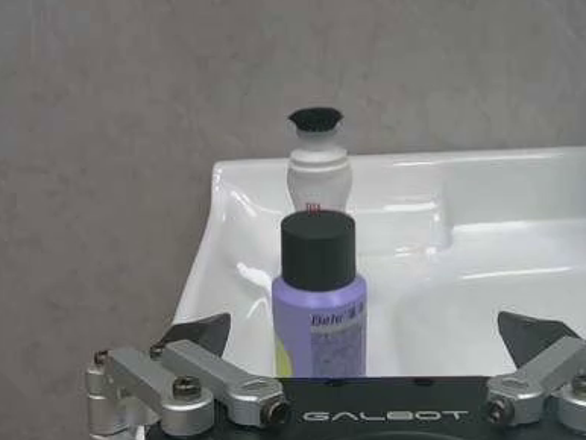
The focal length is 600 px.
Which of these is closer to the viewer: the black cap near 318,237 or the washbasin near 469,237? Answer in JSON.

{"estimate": "black cap"}

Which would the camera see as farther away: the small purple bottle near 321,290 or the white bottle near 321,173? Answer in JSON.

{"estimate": "white bottle"}

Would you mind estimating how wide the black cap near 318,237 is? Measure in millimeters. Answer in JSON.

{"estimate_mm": 33}

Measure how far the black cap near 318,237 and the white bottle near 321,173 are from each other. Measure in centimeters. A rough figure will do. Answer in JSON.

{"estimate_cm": 12}

